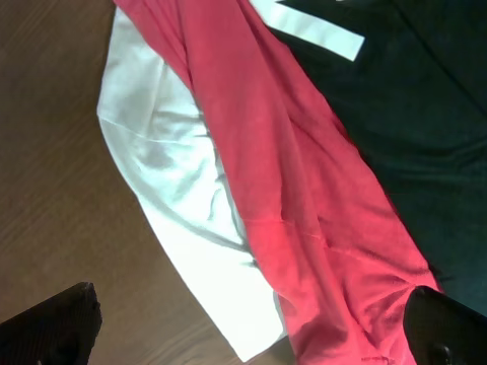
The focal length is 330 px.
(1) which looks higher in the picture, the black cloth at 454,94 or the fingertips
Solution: In the picture, the black cloth at 454,94 appears higher than the fingertips.
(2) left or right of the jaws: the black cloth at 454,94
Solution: I'd say right.
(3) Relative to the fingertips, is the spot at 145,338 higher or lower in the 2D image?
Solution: The spot at 145,338 is lower in the 2D image.
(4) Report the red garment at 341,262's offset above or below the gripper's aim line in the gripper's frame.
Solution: Shift 0.073 meters down.
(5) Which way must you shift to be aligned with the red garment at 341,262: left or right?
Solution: The red garment? right.
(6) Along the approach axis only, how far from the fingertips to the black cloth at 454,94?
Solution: Something like 0.131 meters.
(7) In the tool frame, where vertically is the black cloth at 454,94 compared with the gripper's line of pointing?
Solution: 0.037 meters up.
